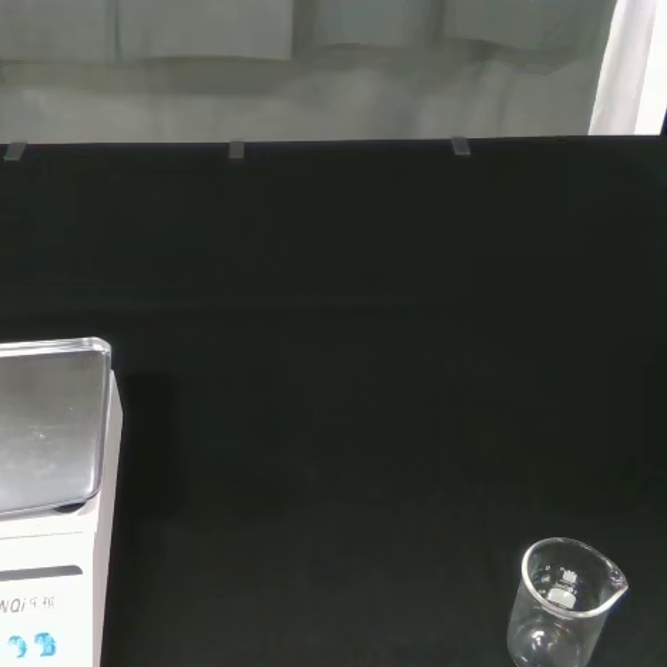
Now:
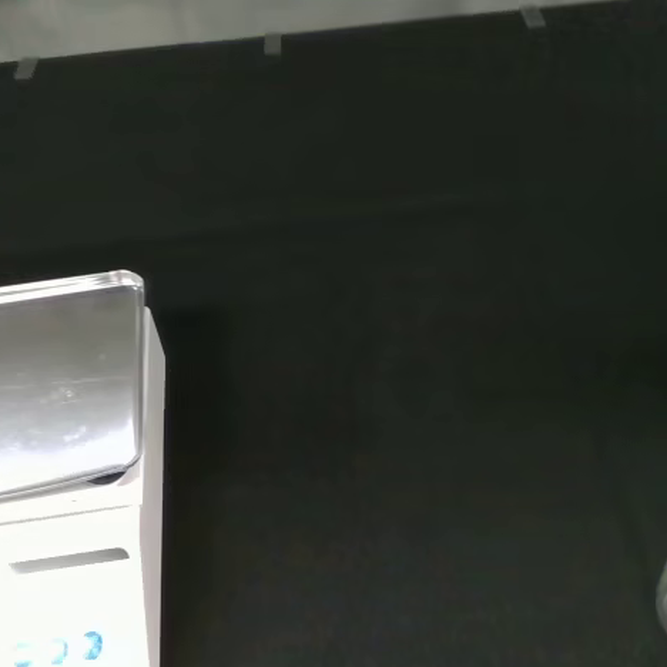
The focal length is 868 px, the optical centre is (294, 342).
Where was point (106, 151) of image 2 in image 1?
[83, 231]
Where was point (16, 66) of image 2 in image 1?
[6, 148]
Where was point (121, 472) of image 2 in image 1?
[81, 503]
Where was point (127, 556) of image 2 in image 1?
[81, 572]
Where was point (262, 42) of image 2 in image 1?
[227, 147]
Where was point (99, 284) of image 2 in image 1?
[72, 347]
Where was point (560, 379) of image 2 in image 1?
[451, 454]
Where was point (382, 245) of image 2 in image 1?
[316, 332]
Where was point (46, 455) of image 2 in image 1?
[19, 485]
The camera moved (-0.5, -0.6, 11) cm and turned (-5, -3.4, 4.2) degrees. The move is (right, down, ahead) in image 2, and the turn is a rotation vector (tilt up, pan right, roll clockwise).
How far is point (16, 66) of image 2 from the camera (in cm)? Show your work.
Match in image 1: (6, 148)
Lens distortion: small
With the camera's turn undone = (6, 148) rotated by (5, 3.4, -4.2) degrees = (40, 91)
Shift in y = 91 - 66 = 25 px
Pixels from centre = 91 - 342 = -251 px
Depth = (focal length · move down - pixels from centre · move ahead) / shift = (868 · (-0.6) - (-251) · 11) / 25 = (-520.8 - (-2761)) / 25 = 2240.2 / 25 = 89.6 cm
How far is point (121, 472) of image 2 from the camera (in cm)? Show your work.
Match in image 1: (81, 503)
Lens distortion: small
With the camera's turn undone = (81, 503) rotated by (5, 3.4, -4.2) degrees = (146, 437)
Shift in y = 437 - 472 = -35 px
Pixels from centre = 437 - 342 = 95 px
Depth = (focal length · move down - pixels from centre · move ahead) / shift = (868 · (-0.6) - 95 · 11) / (-35) = (-520.8 - 1045) / (-35) = -1565.8 / (-35) = 44.7 cm
